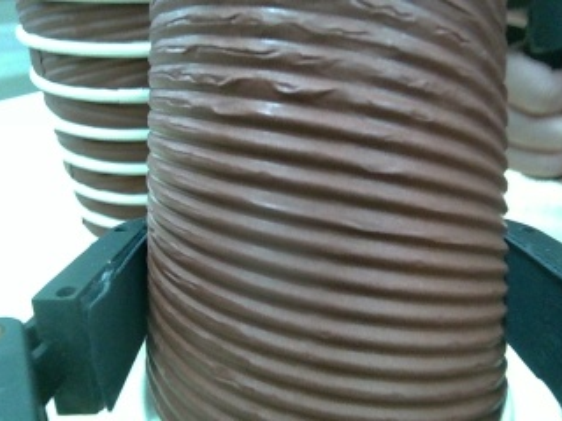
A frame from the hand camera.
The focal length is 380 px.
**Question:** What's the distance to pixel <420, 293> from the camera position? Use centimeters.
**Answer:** 5.9

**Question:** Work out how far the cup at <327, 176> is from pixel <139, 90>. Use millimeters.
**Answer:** 98

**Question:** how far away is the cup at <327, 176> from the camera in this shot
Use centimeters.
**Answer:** 5.6

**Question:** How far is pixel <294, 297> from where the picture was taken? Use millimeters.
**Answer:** 58

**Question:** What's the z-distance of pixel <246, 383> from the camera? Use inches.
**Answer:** 2.4

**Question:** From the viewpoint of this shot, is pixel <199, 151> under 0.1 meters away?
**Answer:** yes

